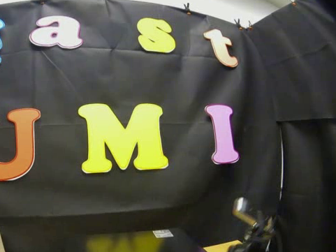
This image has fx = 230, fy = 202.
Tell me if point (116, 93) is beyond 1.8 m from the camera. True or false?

False

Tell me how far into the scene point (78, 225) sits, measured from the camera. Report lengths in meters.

0.641

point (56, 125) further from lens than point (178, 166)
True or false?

False

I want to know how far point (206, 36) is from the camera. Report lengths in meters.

1.064

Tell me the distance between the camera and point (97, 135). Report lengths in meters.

0.756

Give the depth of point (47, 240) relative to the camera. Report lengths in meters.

0.579

